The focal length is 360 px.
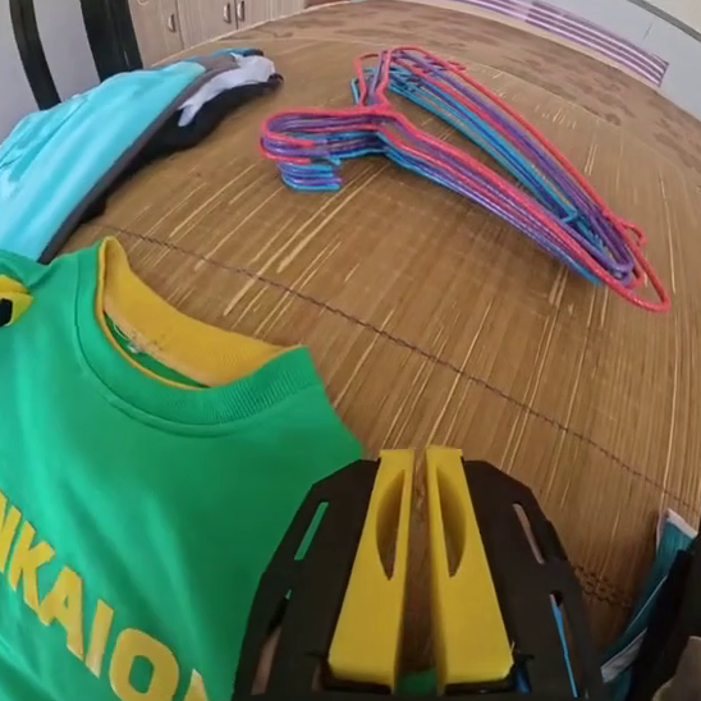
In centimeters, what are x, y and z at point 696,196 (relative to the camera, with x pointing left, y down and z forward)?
(-65.6, -38.2, 48.8)

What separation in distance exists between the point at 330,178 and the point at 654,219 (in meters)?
0.46

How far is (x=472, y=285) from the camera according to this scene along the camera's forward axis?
29.7 centimetres

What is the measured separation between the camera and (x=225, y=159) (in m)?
0.40

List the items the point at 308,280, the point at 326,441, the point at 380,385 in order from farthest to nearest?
the point at 308,280, the point at 380,385, the point at 326,441

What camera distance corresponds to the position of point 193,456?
200 mm

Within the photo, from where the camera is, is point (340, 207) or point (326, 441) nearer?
point (326, 441)

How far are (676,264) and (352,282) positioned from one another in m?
0.43

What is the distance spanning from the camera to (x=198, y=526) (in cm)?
17.4

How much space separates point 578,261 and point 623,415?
13.4cm

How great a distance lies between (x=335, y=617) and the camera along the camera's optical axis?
57 mm

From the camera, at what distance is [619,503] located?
19.7cm

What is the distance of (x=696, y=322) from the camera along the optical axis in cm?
29.9

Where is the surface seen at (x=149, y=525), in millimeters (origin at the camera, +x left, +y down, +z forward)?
(123, 91, 177)

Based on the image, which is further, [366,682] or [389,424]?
[389,424]

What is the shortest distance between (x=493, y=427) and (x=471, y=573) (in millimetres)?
183

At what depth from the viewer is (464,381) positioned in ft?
0.81

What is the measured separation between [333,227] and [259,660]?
32.7 cm

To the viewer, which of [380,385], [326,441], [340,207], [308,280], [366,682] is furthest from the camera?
[340,207]

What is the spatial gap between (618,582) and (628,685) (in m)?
0.08

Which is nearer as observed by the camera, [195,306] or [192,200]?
[195,306]

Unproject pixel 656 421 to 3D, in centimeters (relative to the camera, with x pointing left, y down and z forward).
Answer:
(-26.6, 4.5, 23.3)

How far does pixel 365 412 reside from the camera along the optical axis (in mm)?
234
